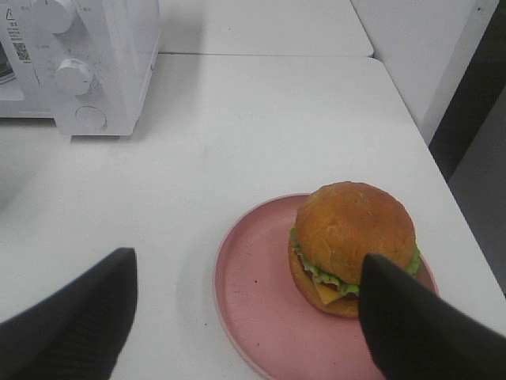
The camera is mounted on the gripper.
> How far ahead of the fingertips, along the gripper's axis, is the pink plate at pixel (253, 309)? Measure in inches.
7.6 inches more.
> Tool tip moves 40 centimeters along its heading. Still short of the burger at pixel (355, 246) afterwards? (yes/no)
no
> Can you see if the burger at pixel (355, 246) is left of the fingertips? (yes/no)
no
